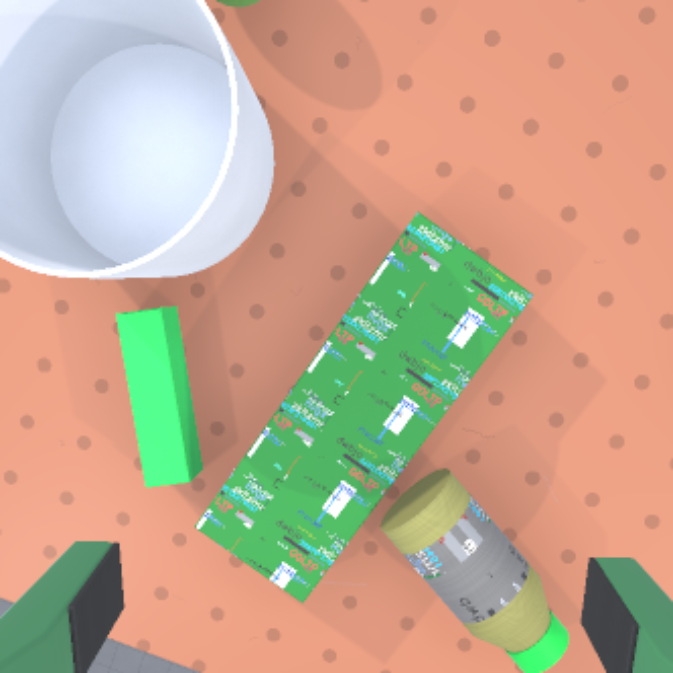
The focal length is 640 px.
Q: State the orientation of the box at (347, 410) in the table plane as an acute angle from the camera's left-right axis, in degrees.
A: 55
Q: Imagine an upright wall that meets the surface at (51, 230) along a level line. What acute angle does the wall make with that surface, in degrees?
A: 2
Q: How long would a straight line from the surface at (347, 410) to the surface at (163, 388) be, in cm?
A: 9.0
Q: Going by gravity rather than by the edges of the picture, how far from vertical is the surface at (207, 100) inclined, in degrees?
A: 90
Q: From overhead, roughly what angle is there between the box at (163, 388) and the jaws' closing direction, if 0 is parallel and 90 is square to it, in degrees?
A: 81
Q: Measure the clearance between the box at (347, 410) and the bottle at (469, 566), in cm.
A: 0.9
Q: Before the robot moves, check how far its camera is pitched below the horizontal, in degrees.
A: 85
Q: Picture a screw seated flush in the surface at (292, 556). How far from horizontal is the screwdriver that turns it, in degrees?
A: 90
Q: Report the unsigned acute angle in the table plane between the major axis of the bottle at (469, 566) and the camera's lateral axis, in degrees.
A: 49
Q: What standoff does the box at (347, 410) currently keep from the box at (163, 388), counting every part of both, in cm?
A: 1.4
